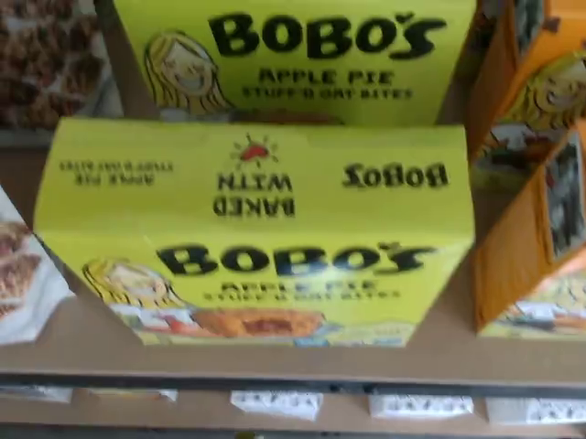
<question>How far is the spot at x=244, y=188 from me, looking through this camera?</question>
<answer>197 mm.</answer>
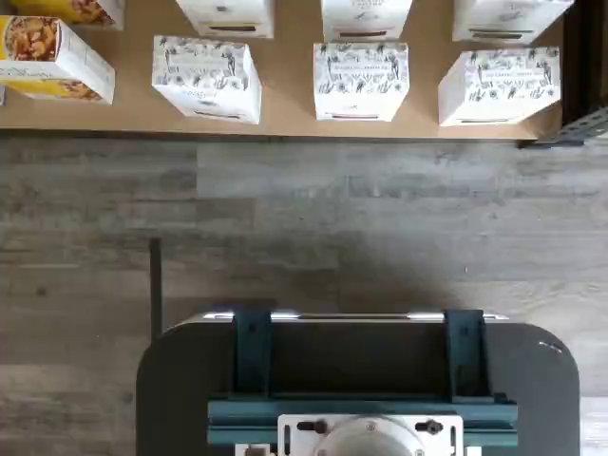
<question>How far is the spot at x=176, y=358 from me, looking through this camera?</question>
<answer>658 mm.</answer>
